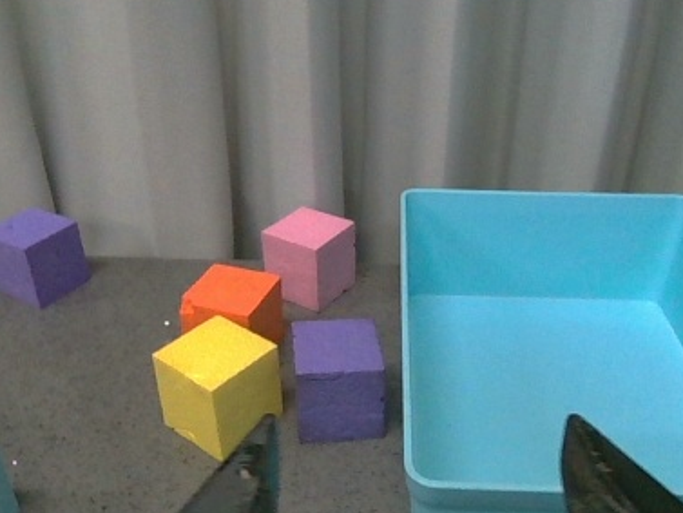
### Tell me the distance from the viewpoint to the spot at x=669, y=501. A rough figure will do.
8 cm

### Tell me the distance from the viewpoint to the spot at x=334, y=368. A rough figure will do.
46 cm

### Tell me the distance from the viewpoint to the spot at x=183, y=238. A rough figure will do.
71 cm

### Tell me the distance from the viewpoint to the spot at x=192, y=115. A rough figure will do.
65 cm

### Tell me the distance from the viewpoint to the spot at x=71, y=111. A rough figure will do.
67 cm

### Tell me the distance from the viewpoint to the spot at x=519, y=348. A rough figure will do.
58 cm

